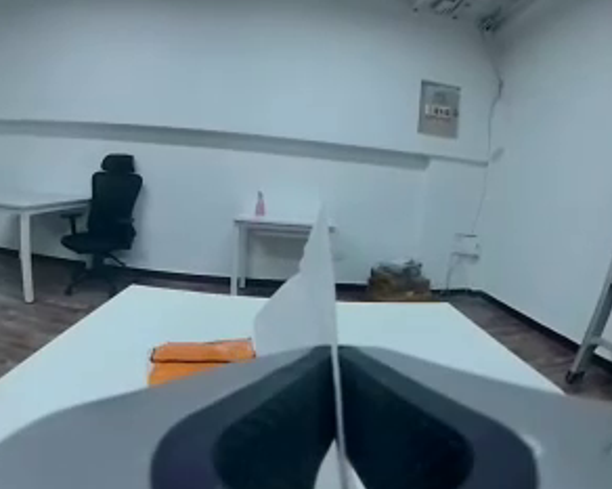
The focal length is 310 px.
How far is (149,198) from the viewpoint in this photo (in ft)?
8.298

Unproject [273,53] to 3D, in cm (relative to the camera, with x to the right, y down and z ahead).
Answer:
(-28.8, -153.8, 228.1)

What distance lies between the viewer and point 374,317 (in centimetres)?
73.7

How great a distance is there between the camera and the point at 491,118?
8.186 feet

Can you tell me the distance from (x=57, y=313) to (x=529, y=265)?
3.341m

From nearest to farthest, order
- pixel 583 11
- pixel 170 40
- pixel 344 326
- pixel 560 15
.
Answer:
pixel 344 326
pixel 583 11
pixel 560 15
pixel 170 40

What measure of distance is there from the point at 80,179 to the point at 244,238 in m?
1.541

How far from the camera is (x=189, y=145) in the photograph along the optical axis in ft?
8.072

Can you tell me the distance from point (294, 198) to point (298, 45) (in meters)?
1.285

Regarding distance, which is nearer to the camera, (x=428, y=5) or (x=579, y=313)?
(x=579, y=313)

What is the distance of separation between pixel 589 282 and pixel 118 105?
12.113 ft

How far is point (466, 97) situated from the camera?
8.023ft

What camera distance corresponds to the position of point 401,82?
239.6 centimetres

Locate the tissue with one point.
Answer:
[300,305]

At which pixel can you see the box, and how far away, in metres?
(198, 349), 0.418 metres

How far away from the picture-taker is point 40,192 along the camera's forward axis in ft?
7.832

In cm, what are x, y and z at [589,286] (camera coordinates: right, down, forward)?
(175.8, 32.5, 156.3)

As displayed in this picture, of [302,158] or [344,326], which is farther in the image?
[302,158]

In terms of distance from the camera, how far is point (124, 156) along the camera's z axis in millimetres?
2395
